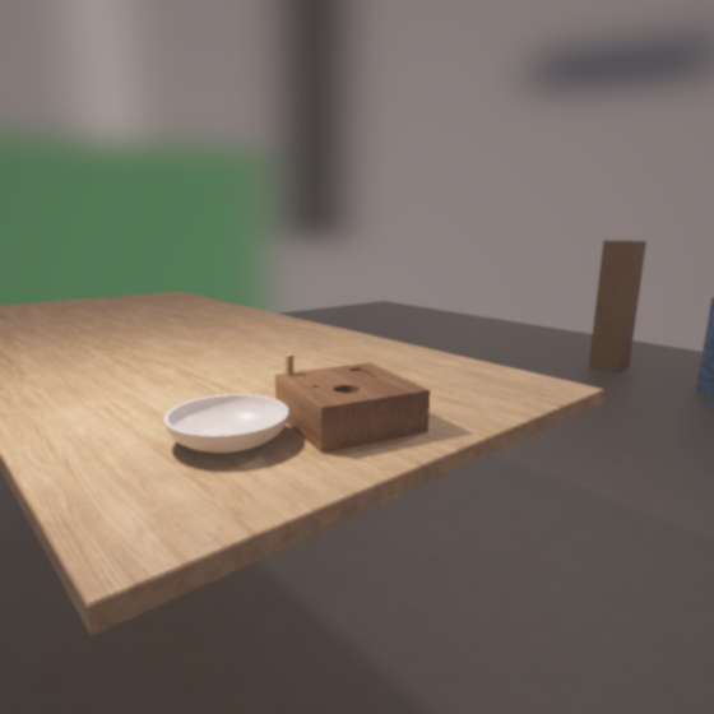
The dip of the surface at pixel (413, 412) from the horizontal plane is 90°.
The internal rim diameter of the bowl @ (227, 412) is 15 centimetres.
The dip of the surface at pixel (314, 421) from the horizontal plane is 90°.
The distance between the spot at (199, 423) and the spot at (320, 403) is 19 centimetres.
